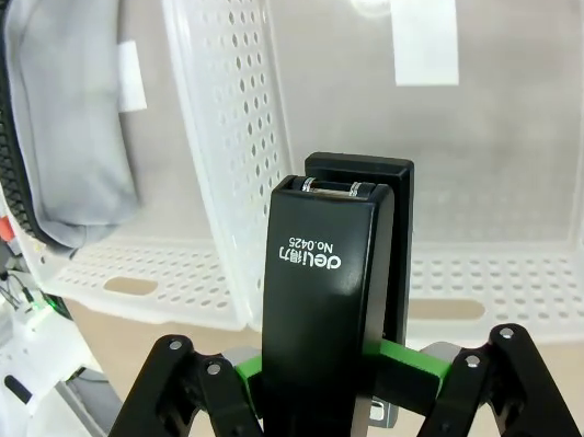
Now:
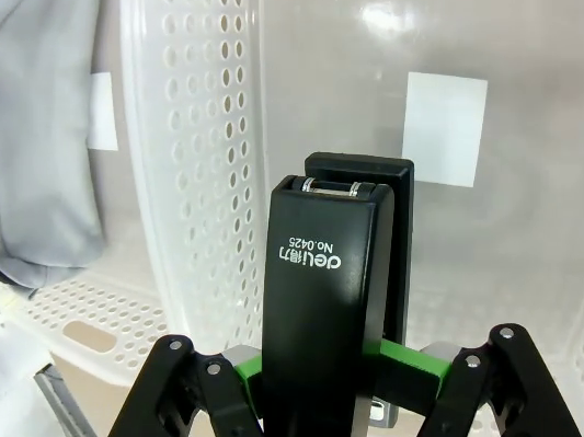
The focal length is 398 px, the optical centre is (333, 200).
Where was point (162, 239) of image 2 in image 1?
[204, 148]
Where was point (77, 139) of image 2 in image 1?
[108, 105]
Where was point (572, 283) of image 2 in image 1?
[564, 168]
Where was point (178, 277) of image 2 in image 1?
[218, 183]
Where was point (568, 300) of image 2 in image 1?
[563, 186]
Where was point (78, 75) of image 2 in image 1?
[106, 47]
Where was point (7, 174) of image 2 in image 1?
[47, 138]
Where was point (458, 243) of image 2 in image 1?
[456, 142]
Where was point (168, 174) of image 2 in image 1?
[206, 93]
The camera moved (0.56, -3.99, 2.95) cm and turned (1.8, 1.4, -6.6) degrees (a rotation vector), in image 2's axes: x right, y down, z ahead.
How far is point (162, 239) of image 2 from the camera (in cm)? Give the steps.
In image 1: (204, 148)
Lens distortion: too large to triangulate
Depth ≈ 14.3 cm
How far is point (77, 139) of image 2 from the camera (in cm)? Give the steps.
In image 1: (108, 105)
Lens distortion: too large to triangulate
Depth ≈ 21.6 cm
